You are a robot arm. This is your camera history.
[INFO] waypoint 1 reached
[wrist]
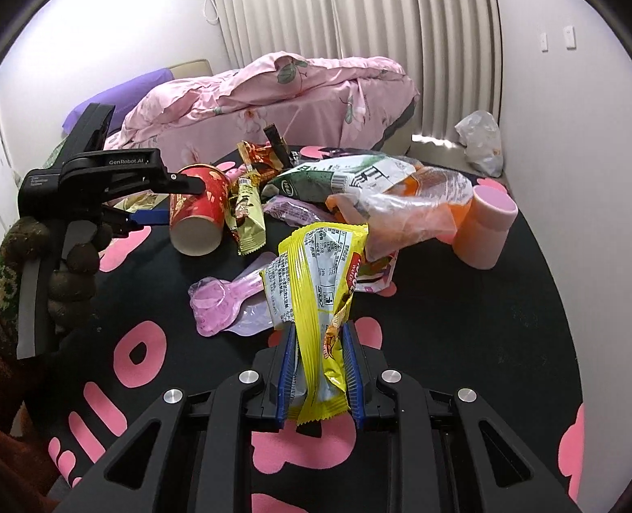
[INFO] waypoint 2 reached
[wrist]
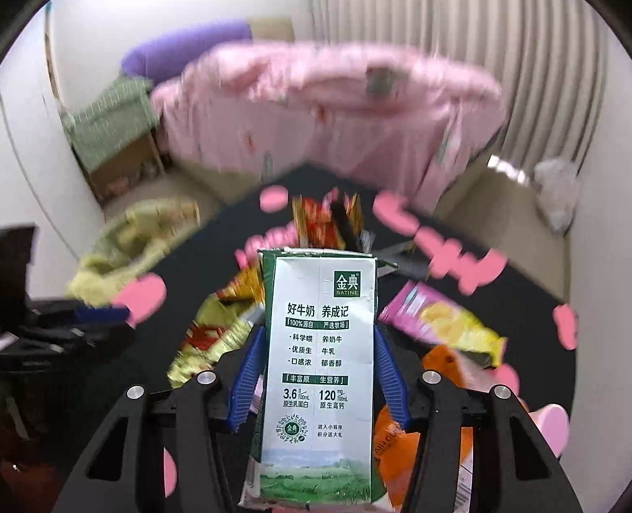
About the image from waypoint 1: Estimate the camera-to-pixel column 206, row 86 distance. 26.6 inches or so.
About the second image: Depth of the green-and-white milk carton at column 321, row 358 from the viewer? 3.9 inches.
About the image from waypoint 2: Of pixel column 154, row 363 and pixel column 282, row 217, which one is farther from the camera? Pixel column 282, row 217, by depth.
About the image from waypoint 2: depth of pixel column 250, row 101 Maybe 22.2 inches.
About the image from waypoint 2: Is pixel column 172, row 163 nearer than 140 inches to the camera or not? yes
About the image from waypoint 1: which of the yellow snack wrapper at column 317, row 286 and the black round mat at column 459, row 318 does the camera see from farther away Probably the black round mat.
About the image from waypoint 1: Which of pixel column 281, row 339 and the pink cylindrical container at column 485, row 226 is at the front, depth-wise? Pixel column 281, row 339 is in front.
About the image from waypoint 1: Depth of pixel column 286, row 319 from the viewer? Its depth is about 4.5 inches.
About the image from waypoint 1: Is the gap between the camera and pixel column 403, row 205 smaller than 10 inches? yes
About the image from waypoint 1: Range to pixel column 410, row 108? It's roughly 51.0 inches from the lens.
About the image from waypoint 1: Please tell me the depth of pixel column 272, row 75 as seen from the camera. The camera is 16.9 inches from pixel column 272, row 75.
